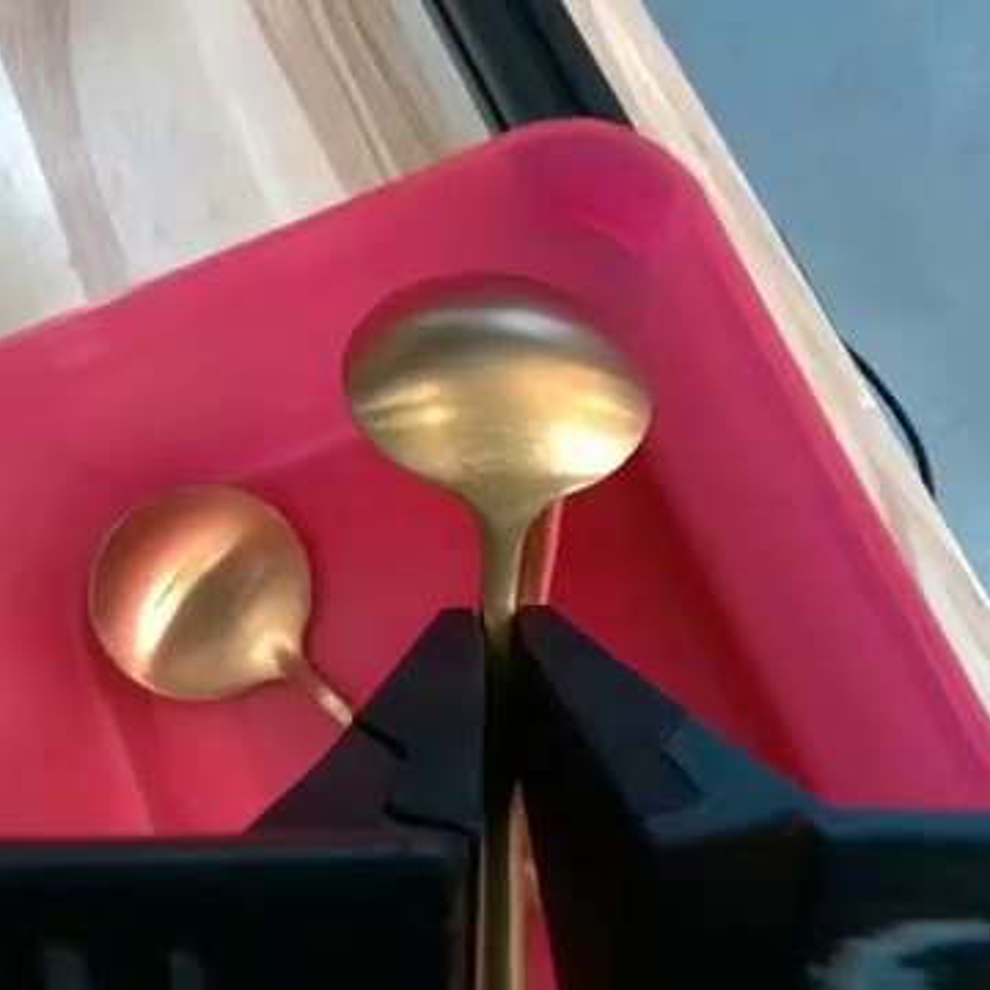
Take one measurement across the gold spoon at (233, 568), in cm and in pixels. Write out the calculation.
Actual size ≈ 3.7 cm
Edges: (213, 699), (245, 492)
Size in pixels = √((245 - 213)² + (699 - 492)²) = 209 px
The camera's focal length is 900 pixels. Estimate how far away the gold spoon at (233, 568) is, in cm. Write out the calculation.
Distance from the camera = focal length × actual size / size in pixels = 900 × 3.7 / 209 = 15.9 cm
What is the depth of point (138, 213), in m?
0.19
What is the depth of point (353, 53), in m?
0.20
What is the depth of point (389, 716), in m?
0.07
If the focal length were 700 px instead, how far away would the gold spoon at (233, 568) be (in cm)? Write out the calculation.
Distance from the camera = focal length × actual size / size in pixels = 700 × 3.7 / 209 = 12.4 cm
